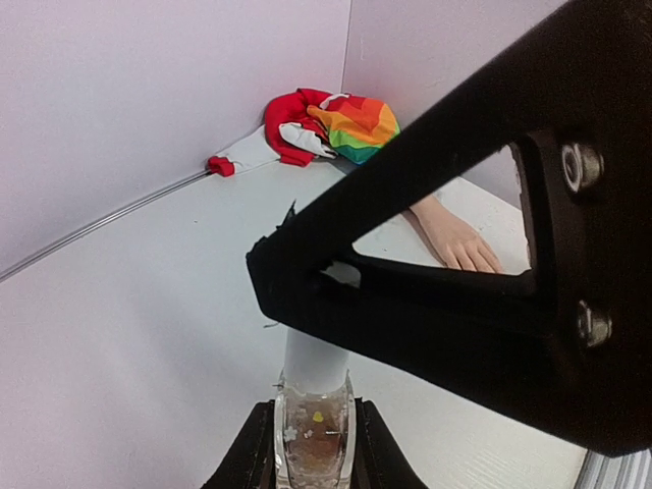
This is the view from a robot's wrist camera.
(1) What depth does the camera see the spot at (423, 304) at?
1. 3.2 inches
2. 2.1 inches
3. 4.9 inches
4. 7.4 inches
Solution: 1
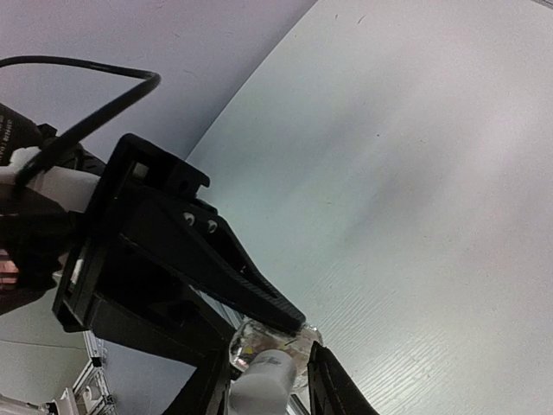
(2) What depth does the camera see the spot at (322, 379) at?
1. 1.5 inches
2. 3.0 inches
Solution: 2
